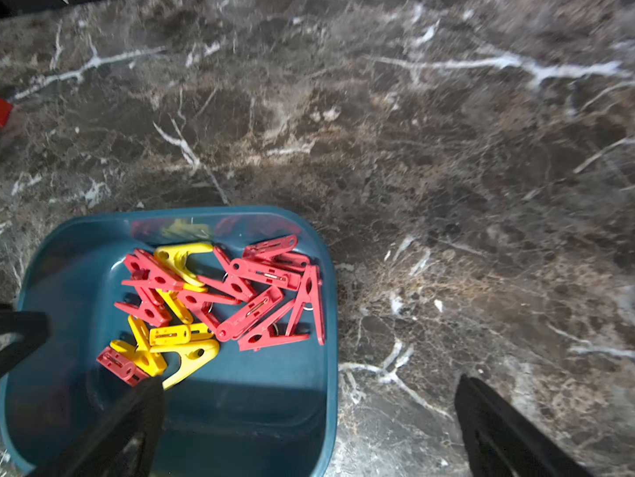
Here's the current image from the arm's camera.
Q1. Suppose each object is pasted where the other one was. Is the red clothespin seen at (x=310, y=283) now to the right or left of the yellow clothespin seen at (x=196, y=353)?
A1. left

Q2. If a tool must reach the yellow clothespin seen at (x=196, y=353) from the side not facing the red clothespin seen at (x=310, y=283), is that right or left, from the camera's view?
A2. left

